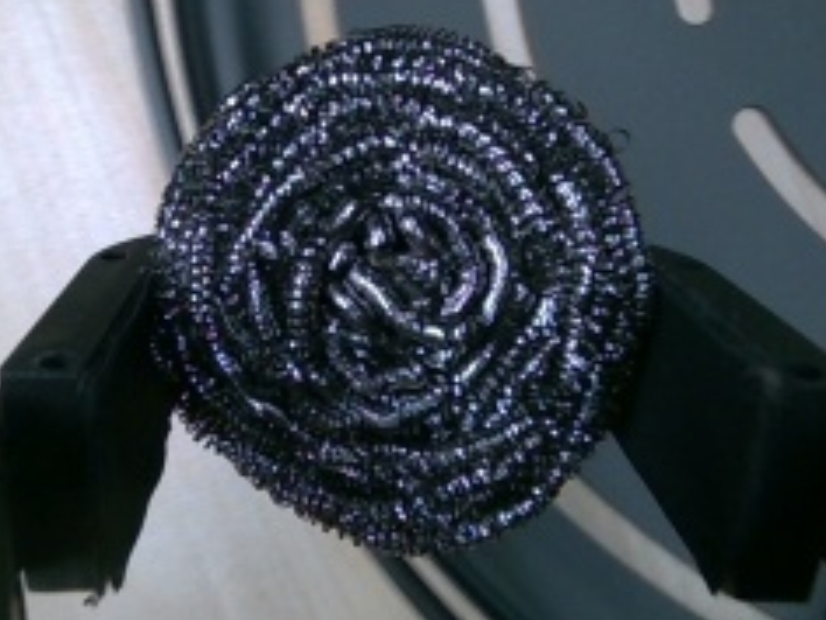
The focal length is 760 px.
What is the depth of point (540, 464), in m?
0.071
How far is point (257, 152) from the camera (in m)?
0.073
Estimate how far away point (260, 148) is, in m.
0.073
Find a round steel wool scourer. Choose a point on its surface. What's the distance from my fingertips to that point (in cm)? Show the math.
Where the fingertips would meet: at (373, 289), depth ≈ 11.2 cm
Round steel wool scourer: at (404, 281), depth ≈ 6.9 cm
Ahead = object depth - fingertip depth = 6.9 - 11.2 = -4.3 cm
Right of the fingertips ≈ -0.1 cm
Down from the fingertips ≈ -0.4 cm
Distance = √(ahead² + right² + down²) = √((-4.3)² + (-0.1)² + (-0.4)²) = 4.3 cm
